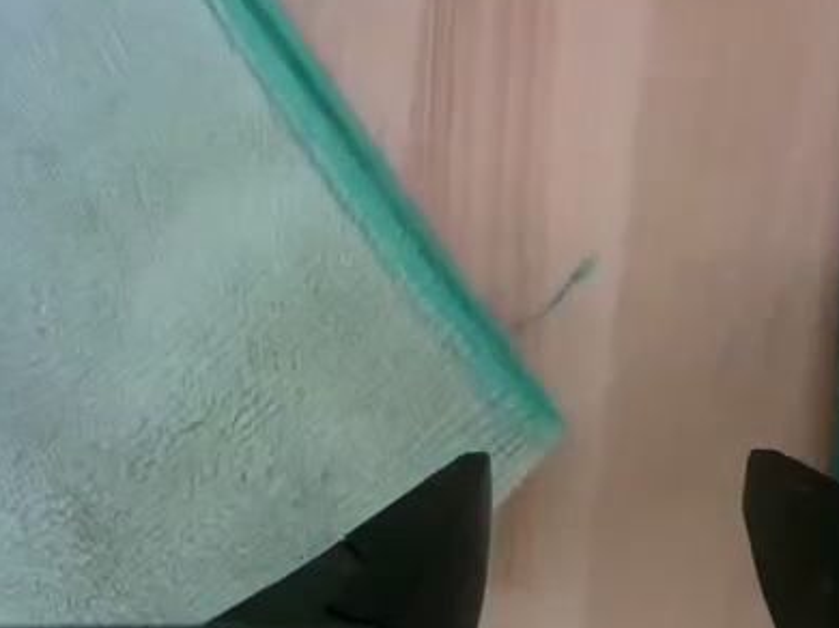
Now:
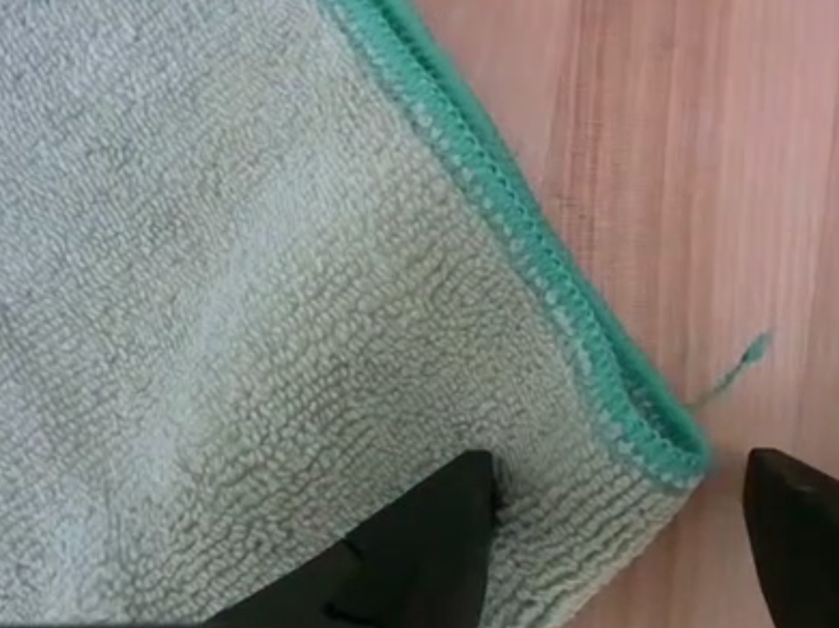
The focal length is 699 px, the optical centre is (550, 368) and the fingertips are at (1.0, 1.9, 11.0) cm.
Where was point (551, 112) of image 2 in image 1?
[412, 86]
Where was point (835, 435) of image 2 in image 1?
[648, 332]
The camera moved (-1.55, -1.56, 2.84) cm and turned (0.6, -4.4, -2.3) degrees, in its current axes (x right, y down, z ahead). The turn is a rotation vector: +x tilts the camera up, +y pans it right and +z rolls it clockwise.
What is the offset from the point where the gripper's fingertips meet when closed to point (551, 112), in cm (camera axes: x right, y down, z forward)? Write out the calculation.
Match in image 1: (412, 86)
Lens distortion: small
Without the rotation = (412, 86) rotated by (-0.6, 4.4, 2.3) degrees = (479, 93)
Disparity in x = 479 - 551 = -72 px
Pixels from centre = 479 - 550 = -71 px
Depth = (focal length * move right - pixels from centre * move ahead) / disparity = (699 * (-1.55) - (-71) * 2.84) / (-72) = (-1083.45 - (-201.64)) / (-72) = -881.81 / (-72) = 12.2 cm
Right of the camera = (x - centre x) * depth / focal length = (551 - 550) * 12.2 / 699 = 0.0 cm
Down from the camera = (y - centre y) * depth / focal length = (112 - 368) * 12.2 / 699 = -4.5 cm
Offset = (right, down, depth) - fingertips = (0.0, -4.5, 12.2) - (1.0, 1.9, 11.0) = (-1.0, -6.4, 1.2) cm
Between the fingers? no
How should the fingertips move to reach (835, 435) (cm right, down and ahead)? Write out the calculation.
Match in image 1: (648, 332)
Lens distortion: small
Without the rotation = (648, 332) rotated by (-0.6, 4.4, 2.3) degrees = (705, 344)
Disparity in x = 705 - 835 = -130 px
Pixels from centre = 705 - 550 = 155 px
Depth = (focal length * move right - pixels from centre * move ahead) / disparity = (699 * (-1.55) - 155 * 2.84) / (-130) = (-1083.45 - 440.2) / (-130) = -1523.65 / (-130) = 11.7 cm
Right of the camera = (x - centre x) * depth / focal length = (835 - 550) * 11.7 / 699 = 4.8 cm
Down from the camera = (y - centre y) * depth / focal length = (435 - 368) * 11.7 / 699 = 1.1 cm
Offset = (right, down, depth) - fingertips = (4.8, 1.1, 11.7) - (1.0, 1.9, 11.0) = (3.8, -0.8, 0.7) cm
Between the fingers? maybe
